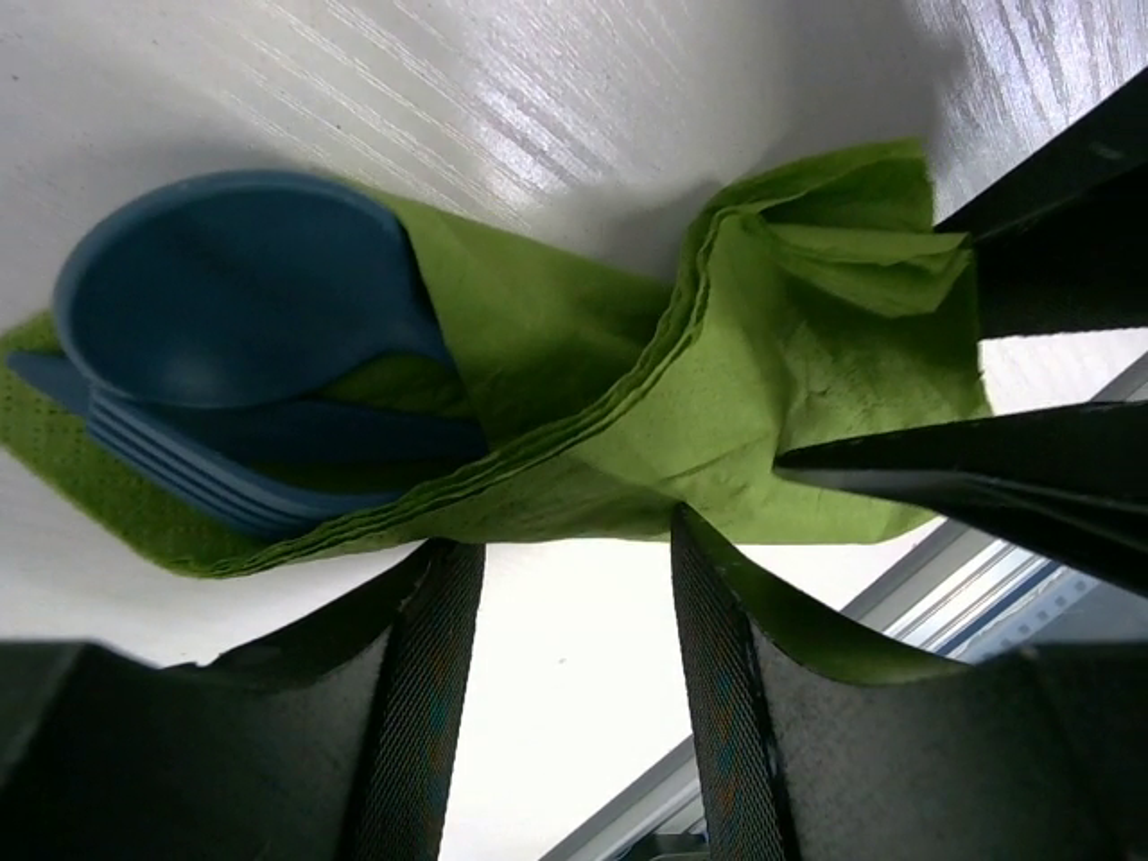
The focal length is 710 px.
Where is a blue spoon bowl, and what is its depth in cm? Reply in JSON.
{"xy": [228, 291], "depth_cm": 9.3}
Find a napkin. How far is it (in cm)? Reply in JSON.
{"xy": [815, 318], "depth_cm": 12.8}
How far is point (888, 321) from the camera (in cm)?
12.6
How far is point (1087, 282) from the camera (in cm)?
10.7
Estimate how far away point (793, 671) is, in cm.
6.4
